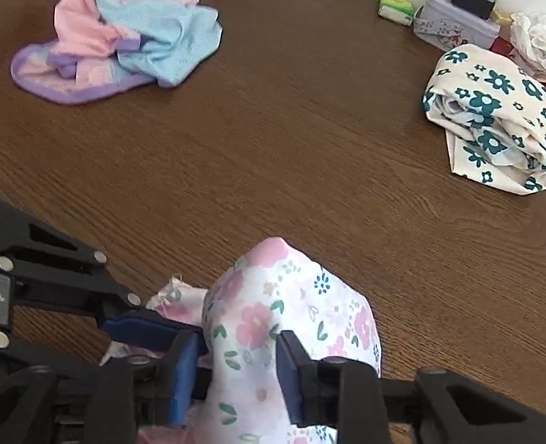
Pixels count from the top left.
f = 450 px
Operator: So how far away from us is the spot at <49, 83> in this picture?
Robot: 35.5 centimetres
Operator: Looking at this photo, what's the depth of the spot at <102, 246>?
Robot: 27.8 centimetres
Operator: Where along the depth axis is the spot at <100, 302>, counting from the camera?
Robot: 18.7 centimetres
